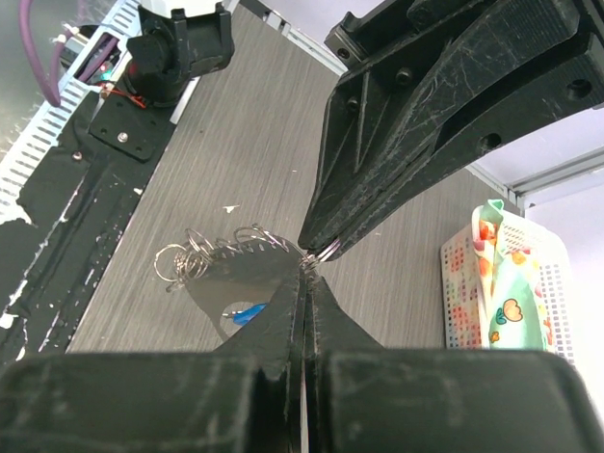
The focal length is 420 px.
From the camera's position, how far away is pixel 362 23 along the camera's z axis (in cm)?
17.9

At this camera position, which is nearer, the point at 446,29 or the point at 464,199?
the point at 446,29

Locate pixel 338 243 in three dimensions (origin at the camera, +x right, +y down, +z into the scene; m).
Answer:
(0.015, 0.007, 0.169)

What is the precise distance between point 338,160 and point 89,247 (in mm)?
347

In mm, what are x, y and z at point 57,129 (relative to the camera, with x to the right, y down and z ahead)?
(-259, -103, 448)

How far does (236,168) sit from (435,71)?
43.4 centimetres

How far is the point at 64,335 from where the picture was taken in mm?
398

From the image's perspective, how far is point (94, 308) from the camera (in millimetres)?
419

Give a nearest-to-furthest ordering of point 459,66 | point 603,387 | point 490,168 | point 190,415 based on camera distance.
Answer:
point 190,415 < point 459,66 < point 603,387 < point 490,168

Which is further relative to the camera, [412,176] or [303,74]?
[303,74]

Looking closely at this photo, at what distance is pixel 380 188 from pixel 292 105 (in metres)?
0.506

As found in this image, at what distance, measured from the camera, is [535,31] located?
12.5 centimetres

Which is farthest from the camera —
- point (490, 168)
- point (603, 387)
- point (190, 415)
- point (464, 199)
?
point (490, 168)

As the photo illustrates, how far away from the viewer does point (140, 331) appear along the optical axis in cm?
43.4

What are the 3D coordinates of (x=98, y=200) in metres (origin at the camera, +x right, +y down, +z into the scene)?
(-0.216, -0.027, 0.449)

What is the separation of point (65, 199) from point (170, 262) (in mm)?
123

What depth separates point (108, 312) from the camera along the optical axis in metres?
0.424

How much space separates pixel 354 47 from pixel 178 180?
1.191 ft

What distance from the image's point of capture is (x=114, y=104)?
481 millimetres

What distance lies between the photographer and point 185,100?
21.20 inches

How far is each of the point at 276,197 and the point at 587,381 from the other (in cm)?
58.9

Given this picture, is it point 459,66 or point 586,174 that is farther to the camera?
point 586,174

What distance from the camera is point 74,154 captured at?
0.445 meters
